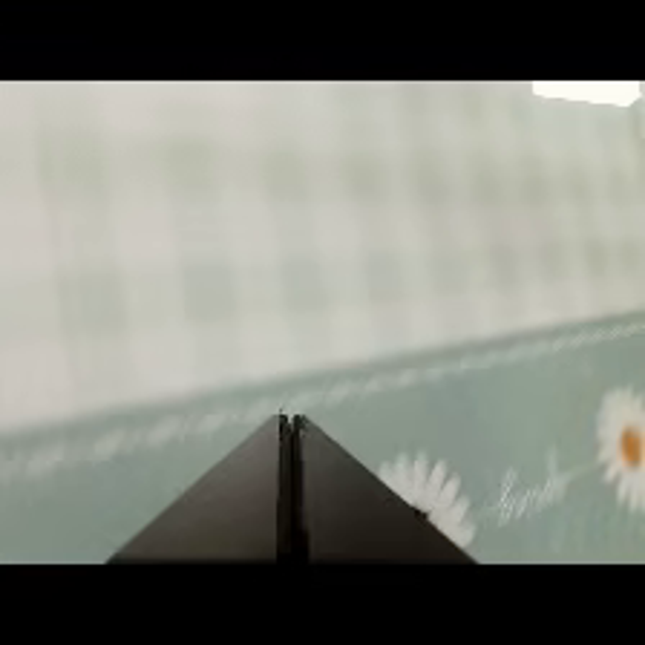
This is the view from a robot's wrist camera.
**Question:** At what distance from the camera does the surface at (x=197, y=398) appear? Answer in millimeters. Number only.
**Answer:** 440

**Question:** Compute the norm of the vector from the surface at (x=197, y=398) to the surface at (x=416, y=482). Answer in millimeters. Number only.
**Answer:** 194

**Question:** how far away is the surface at (x=131, y=352) from the camera in this shot
Answer in millimeters. Number only.
**Answer:** 420

**Question:** Along the viewing direction, how far away is the surface at (x=585, y=470)? Answer in millimeters. Number only.
**Answer:** 655

**Question:** Please compare the surface at (x=542, y=459) and the surface at (x=416, y=482) and say which is nearer to the camera.
**Answer:** surface at (x=416, y=482)

**Question:** Estimate the distance between the camera and the surface at (x=105, y=465). Answer in millimeters. Number only.
**Answer:** 398

